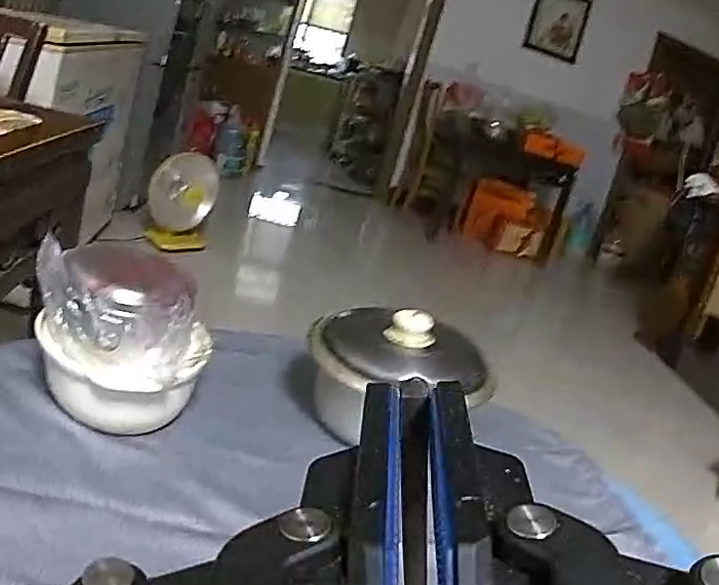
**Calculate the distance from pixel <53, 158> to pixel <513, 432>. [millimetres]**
742 millimetres

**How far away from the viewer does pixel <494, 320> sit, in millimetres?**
3054 millimetres

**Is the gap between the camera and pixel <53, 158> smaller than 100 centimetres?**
yes

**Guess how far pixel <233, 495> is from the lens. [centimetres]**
55.9 centimetres

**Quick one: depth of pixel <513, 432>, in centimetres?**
80.4 centimetres

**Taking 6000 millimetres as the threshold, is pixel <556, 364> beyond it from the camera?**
no

